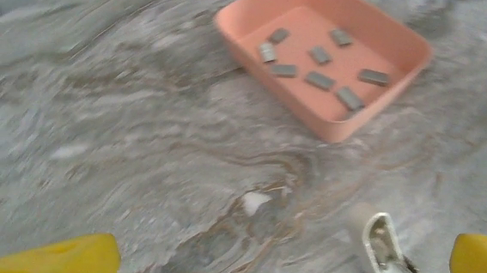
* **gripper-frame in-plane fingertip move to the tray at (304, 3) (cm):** right: 2.4 and up: 3.2
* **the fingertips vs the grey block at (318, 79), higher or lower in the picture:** lower
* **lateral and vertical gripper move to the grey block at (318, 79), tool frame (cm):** right: 3.4 and down: 3.0
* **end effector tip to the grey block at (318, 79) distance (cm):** 25.7
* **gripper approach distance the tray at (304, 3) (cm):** 35.1
